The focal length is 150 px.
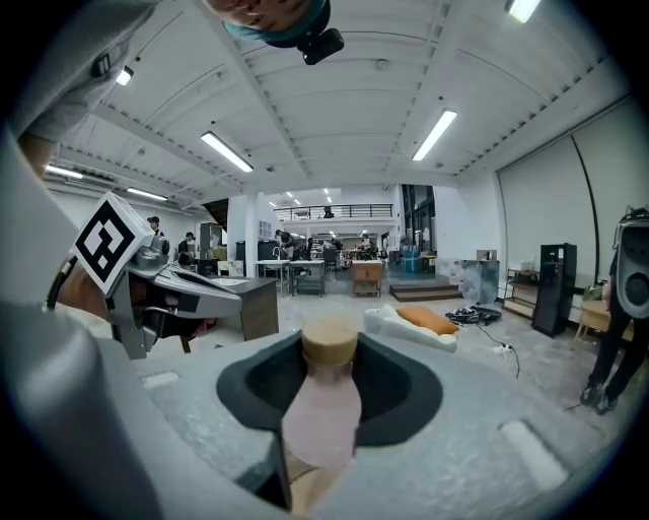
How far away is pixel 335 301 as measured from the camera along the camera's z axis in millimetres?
3019

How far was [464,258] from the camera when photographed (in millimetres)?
3102

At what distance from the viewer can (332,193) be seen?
306.80 inches

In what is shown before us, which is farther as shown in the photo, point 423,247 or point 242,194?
point 423,247

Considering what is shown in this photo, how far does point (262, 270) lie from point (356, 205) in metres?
5.804

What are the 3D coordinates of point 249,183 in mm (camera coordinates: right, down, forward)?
(-2146, -1886, 3678)

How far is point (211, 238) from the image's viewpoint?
13.048ft

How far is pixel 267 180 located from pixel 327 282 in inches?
121.22

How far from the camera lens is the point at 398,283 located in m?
3.355

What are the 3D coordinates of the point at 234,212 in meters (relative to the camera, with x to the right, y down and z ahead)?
(-2.782, -1.175, 4.021)

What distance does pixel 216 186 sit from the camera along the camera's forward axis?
11.657 ft

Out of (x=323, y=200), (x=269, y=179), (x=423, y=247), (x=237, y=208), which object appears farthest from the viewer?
(x=323, y=200)

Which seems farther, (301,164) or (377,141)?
(301,164)

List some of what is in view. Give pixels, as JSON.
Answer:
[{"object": "small pale pink container", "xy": [326, 410]}, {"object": "tan cork-like lid", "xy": [332, 341]}]

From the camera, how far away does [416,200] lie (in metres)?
6.567

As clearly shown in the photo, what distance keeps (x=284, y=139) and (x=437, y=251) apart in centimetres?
520.2

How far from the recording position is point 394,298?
10.023 feet

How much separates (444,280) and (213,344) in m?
4.621
